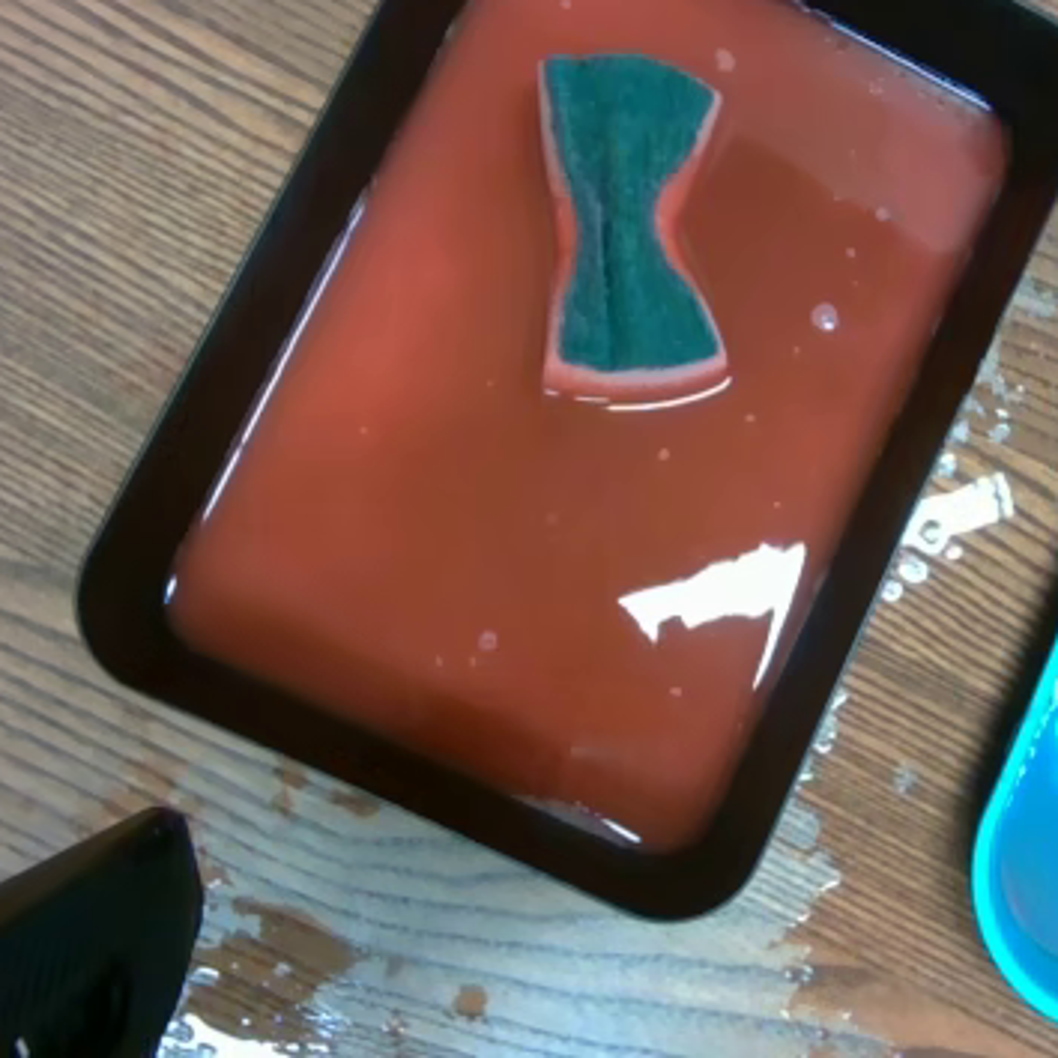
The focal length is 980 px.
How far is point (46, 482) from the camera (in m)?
0.276
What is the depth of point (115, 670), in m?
0.235
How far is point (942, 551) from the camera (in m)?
0.302
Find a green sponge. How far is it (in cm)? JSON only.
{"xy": [629, 228], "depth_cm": 26.5}
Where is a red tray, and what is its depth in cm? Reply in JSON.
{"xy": [401, 551], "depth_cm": 28.0}
